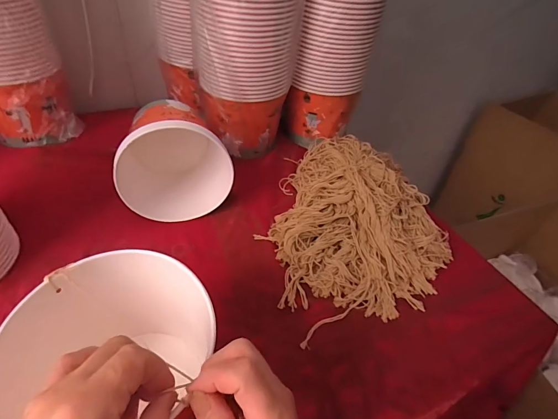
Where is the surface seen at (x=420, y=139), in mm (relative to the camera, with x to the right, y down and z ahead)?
(772, -382, 1846)

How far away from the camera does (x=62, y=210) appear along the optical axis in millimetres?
532

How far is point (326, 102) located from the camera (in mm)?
664

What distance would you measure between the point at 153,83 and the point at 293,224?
56.7cm

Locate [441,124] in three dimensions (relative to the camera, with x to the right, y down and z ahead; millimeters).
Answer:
(831, -436, 1724)

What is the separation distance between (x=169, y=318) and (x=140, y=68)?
66.5 centimetres

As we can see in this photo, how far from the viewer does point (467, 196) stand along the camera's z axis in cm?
160.2

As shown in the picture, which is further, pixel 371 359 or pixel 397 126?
pixel 397 126

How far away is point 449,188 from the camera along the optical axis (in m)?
1.72

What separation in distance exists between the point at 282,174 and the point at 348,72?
226mm

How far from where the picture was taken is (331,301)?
1.501ft

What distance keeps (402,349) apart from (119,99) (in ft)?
2.58

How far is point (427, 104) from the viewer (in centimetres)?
179.0

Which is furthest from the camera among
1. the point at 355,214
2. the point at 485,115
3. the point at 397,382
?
the point at 485,115

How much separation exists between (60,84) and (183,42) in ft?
0.79

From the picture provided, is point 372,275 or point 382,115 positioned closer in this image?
point 372,275

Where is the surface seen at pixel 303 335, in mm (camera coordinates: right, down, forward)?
(31, 157, 419)

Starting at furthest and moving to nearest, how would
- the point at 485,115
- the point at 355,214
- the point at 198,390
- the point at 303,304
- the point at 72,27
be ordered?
1. the point at 485,115
2. the point at 72,27
3. the point at 355,214
4. the point at 303,304
5. the point at 198,390

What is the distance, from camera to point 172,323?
35.8cm

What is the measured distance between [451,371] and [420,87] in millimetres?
1742

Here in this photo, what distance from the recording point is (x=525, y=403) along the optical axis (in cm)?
58.9

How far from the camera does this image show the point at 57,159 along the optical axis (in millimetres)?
625

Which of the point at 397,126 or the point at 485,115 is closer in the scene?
the point at 485,115
